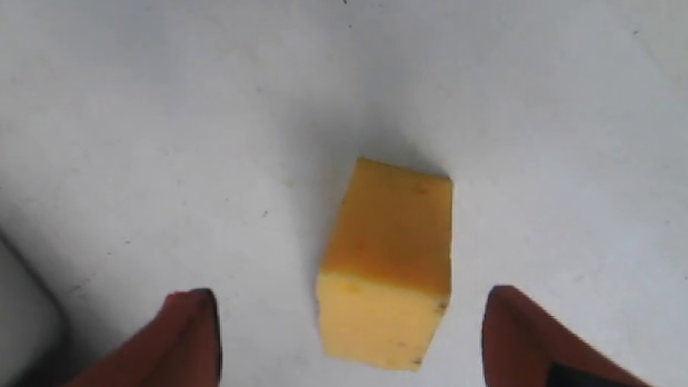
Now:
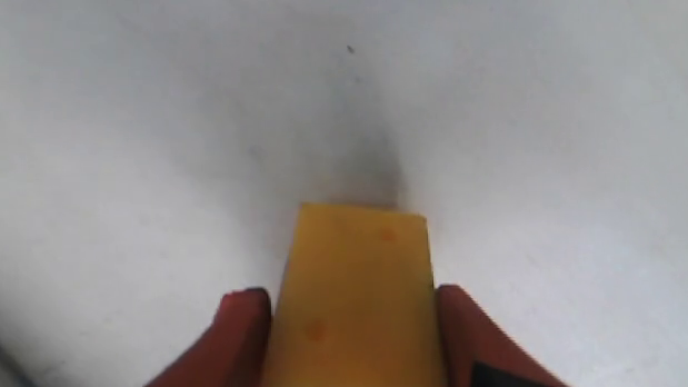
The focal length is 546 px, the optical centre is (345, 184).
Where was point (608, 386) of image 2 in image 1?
[567, 294]
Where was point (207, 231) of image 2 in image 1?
[214, 160]
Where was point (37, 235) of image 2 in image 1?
[66, 165]
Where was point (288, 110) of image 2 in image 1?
[284, 49]
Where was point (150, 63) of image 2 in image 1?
[164, 9]
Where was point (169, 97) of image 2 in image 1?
[181, 38]
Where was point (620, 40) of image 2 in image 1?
out of view
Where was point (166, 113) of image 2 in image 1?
[178, 54]
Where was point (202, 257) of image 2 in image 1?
[210, 183]
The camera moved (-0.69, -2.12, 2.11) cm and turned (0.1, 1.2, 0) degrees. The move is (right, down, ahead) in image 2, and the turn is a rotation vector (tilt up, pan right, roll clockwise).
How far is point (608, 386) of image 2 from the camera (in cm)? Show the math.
Same point in image 1: (567, 294)
Lens distortion: small
Without the rotation = (567, 294) rotated by (-0.1, -1.2, 0) degrees = (554, 294)
Parallax in y = 294 - 386 = -92 px
Pixels from centre = 294 - 184 = 110 px
Depth = (focal length * move down - pixels from centre * move ahead) / parallax = (546 * (-2.12) - 110 * 2.11) / (-92) = (-1157.52 - 232.1) / (-92) = -1389.62 / (-92) = 15.1 cm
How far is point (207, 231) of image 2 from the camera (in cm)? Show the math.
Same point in image 1: (214, 160)
Lens distortion: small
Without the rotation = (214, 160) rotated by (-0.1, -1.2, 0) degrees = (202, 161)
Parallax in y = 161 - 231 = -70 px
Pixels from centre = 161 - 184 = -23 px
Depth = (focal length * move down - pixels from centre * move ahead) / parallax = (546 * (-2.12) - (-23) * 2.11) / (-70) = (-1157.52 - (-48.53)) / (-70) = -1108.99 / (-70) = 15.8 cm
